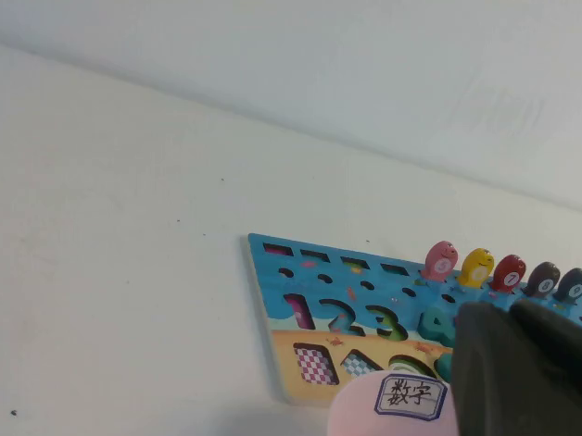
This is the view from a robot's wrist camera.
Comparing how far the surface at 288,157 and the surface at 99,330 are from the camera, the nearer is the surface at 99,330.
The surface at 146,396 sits 29.9 cm from the camera.
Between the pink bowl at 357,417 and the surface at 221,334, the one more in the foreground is the pink bowl at 357,417.
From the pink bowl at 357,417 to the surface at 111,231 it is 23.5 cm.
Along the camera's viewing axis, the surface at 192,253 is 43.4 cm out.
